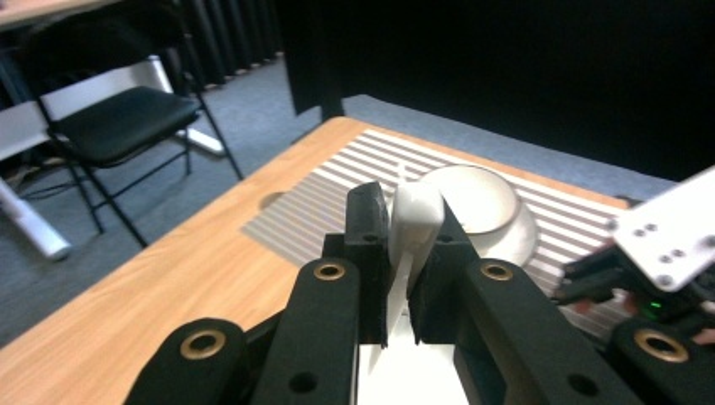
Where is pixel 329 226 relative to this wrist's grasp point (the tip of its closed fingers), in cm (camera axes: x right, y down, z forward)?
(-4.6, 2.4, 37.0)

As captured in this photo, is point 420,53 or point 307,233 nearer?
point 307,233

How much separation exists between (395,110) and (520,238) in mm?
1528

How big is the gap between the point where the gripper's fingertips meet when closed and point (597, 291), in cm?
25.4

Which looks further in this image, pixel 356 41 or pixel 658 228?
pixel 356 41

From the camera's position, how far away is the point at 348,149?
2.024 ft

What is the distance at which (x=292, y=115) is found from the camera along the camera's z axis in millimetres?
1972

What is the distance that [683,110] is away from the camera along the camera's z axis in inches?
41.25

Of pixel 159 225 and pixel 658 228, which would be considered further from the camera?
pixel 159 225

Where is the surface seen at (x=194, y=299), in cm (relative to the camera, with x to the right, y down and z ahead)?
(-18.4, 10.9, 41.2)

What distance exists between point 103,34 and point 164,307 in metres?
0.822

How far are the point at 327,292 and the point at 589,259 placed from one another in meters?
0.297

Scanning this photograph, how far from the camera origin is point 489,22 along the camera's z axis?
1217 millimetres

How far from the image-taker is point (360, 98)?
1.957 metres

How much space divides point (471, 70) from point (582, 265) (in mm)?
1219

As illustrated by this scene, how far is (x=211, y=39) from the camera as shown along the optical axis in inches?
83.65

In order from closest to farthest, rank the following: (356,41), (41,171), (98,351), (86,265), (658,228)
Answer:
(658,228) < (98,351) < (86,265) < (356,41) < (41,171)

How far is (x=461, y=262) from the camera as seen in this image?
0.078 metres

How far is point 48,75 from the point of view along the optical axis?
33.25 inches

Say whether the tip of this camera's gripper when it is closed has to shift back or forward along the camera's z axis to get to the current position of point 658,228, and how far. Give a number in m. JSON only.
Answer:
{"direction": "forward", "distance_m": 0.118}

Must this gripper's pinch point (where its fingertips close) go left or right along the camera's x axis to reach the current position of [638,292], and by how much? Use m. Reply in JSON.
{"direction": "right", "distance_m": 0.193}

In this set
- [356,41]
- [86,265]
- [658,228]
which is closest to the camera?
[658,228]

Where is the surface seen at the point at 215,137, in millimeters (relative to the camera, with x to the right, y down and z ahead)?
(-718, -331, 1841)

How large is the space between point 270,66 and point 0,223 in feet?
5.514

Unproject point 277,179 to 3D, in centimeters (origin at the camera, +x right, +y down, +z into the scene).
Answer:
(-12.5, -3.7, 56.9)

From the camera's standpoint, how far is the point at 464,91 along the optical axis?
1432mm

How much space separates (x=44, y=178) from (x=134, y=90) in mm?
796
